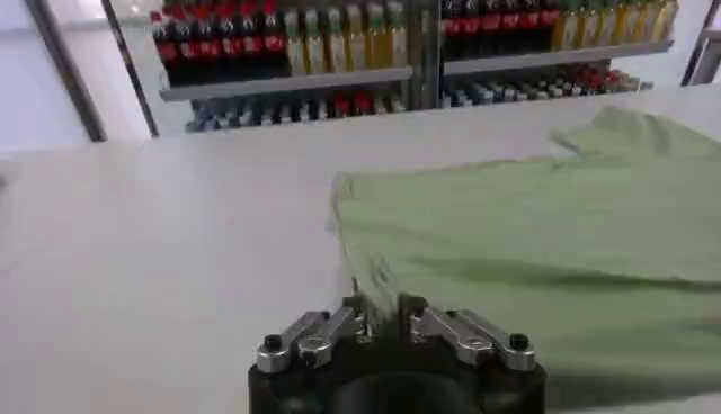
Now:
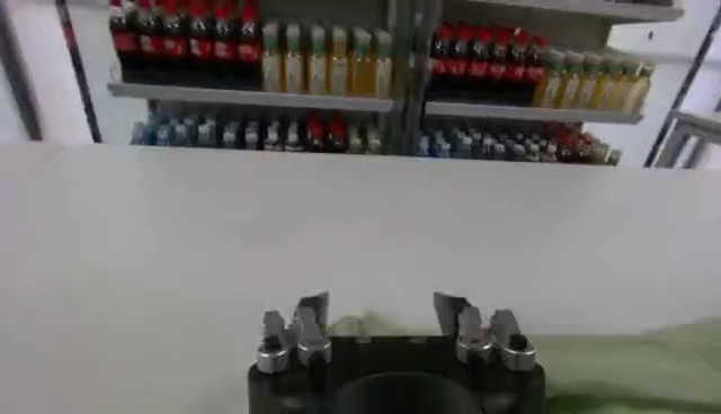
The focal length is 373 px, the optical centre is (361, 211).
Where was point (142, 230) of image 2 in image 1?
[223, 187]
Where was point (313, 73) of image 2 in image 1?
[334, 52]
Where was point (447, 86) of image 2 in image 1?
[463, 44]
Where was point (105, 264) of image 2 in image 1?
[205, 210]
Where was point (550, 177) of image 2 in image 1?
[555, 110]
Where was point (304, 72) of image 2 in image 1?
[326, 53]
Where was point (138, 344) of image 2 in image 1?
[241, 250]
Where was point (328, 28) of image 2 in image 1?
[342, 7]
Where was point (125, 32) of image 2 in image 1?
[167, 42]
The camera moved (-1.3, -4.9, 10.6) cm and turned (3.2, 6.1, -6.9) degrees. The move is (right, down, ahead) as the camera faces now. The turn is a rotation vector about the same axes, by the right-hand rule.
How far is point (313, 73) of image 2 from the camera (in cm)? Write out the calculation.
Match in image 1: (334, 52)
Lens distortion: small
Without the rotation = (334, 52) rotated by (-3.2, -6.1, 6.9) degrees = (313, 70)
Disparity in y = 70 - 73 = -3 px, too small to triangulate
Depth by eye ≈ 120.0 cm
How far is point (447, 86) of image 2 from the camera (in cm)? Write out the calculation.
Match in image 1: (463, 44)
Lens distortion: small
Without the rotation = (463, 44) rotated by (-3.2, -6.1, 6.9) degrees = (437, 83)
Disparity in x = 437 - 447 = -10 px
Pixels from centre = 437 - 361 = 76 px
Depth = (focal length * move right - pixels from centre * move ahead) / disparity = (373 * (-1.3) - 76 * 10.6) / (-10) = (-484.9 - 805.6) / (-10) = -1290.5 / (-10) = 129.1 cm
